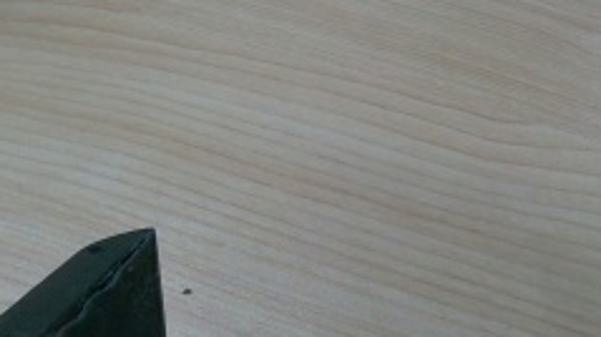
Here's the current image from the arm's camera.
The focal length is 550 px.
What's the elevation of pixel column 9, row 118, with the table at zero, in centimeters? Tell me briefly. Pixel column 9, row 118 is 0.0 centimetres above the table.
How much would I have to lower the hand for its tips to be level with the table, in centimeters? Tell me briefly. The fingertips are 3.0 centimetres off the table.
